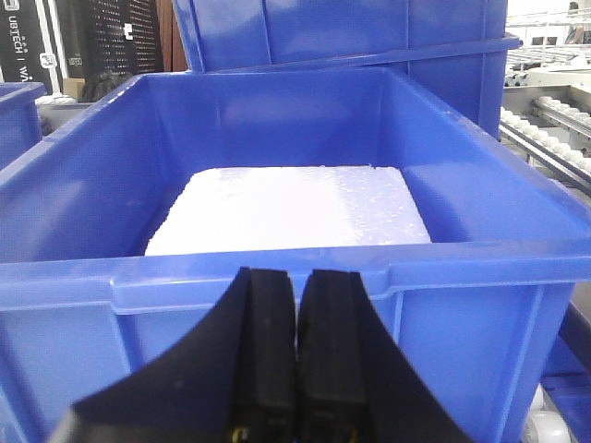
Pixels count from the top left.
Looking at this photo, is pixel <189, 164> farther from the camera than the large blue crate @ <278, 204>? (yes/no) yes
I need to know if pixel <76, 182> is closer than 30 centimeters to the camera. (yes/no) no
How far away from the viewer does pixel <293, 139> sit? That's 65.1 centimeters.
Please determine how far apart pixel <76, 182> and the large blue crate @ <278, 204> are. About 18.3 centimeters apart.
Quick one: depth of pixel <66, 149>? About 37.0 centimeters.
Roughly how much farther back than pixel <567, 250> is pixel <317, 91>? Looks like 42.1 centimeters.
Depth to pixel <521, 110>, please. Around 116.5 centimeters.
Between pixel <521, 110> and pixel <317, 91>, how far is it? Around 77.3 centimeters, point to point.
